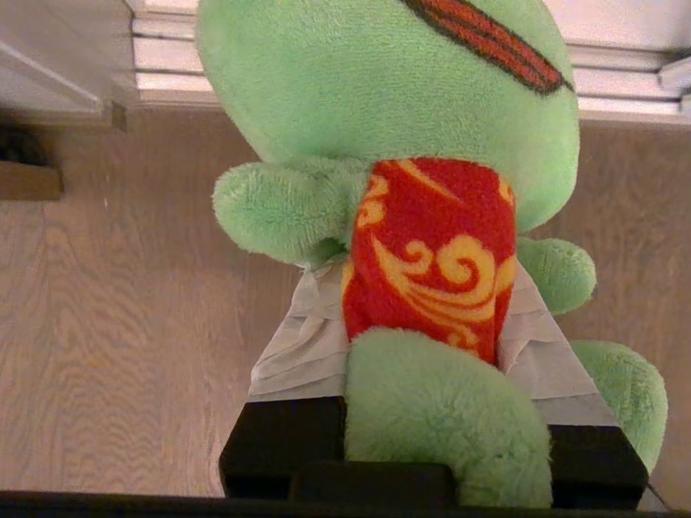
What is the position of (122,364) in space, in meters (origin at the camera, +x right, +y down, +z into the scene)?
(-0.321, 0.152, 0.684)

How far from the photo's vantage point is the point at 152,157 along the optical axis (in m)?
0.645

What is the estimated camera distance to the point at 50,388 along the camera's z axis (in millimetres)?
675

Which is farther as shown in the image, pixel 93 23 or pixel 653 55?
pixel 653 55

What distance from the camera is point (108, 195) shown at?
64.5 cm

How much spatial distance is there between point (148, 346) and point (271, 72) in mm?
676

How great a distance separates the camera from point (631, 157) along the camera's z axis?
75.1 centimetres

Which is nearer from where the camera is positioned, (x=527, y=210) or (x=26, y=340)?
(x=527, y=210)

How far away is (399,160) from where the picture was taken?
0.273 feet

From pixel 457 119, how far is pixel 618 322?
83.4cm

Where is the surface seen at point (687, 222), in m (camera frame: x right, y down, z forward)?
(0.586, -0.063, 0.774)

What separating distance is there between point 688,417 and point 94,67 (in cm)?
106.1

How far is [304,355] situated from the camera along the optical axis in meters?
0.088

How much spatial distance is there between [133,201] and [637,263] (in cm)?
79.8

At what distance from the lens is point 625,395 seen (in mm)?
86

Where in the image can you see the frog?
(394,93)

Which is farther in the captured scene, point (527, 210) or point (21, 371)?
point (21, 371)

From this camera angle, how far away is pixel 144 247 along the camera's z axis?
663 mm
